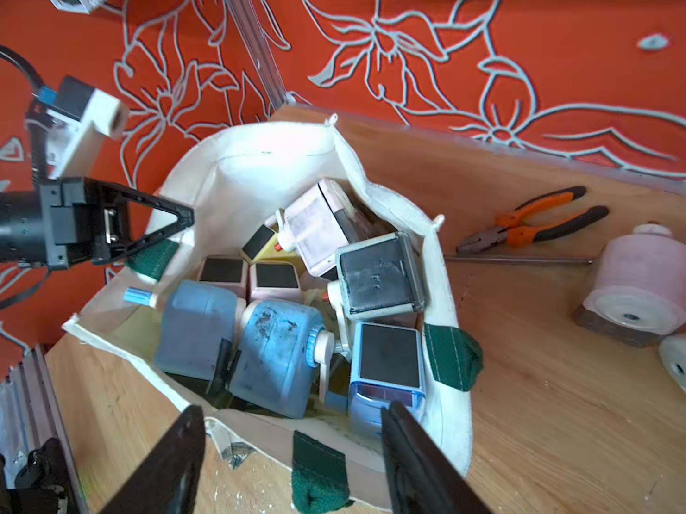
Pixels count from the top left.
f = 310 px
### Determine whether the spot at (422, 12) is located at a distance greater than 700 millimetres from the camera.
No

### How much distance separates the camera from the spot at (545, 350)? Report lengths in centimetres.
Roughly 35.7 centimetres

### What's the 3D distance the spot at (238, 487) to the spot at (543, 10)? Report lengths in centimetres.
Roughly 62.2 centimetres

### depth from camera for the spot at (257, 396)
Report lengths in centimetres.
Roughly 24.0 centimetres

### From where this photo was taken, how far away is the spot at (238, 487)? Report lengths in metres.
Roughly 0.349 metres

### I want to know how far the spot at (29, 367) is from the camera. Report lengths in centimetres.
Roughly 51.6 centimetres

